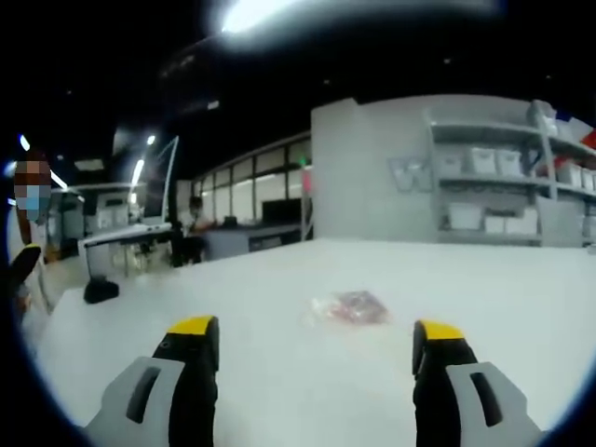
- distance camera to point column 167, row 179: 40.2 cm
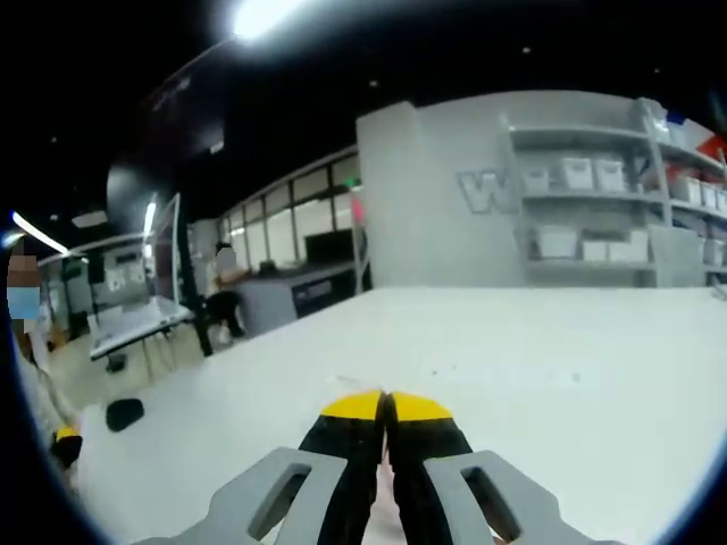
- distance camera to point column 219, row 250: 232.3 cm
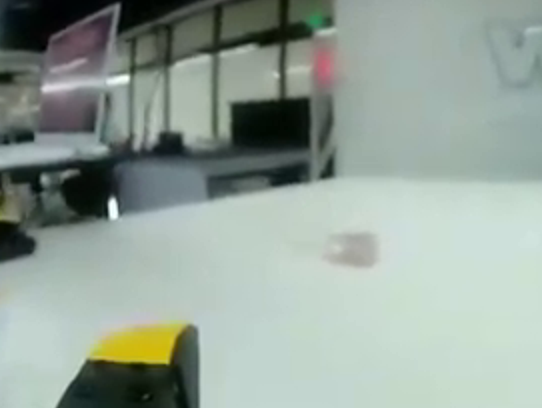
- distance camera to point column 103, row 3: 70.1 cm
